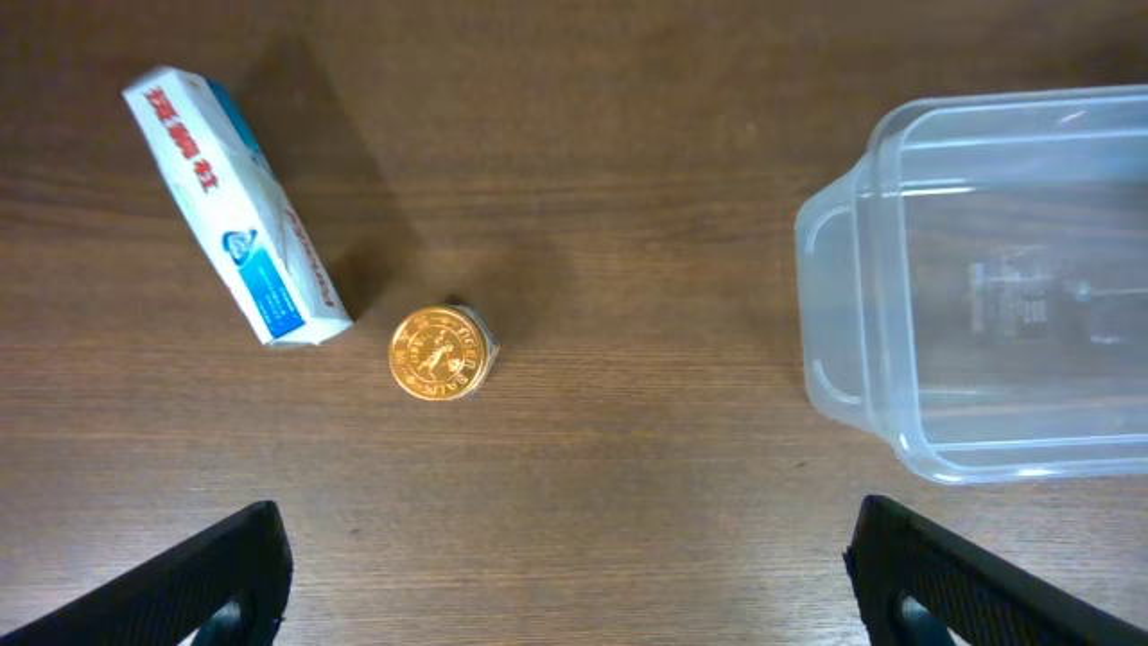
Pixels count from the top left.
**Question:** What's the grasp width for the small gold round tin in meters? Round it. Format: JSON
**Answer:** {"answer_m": 0.04}

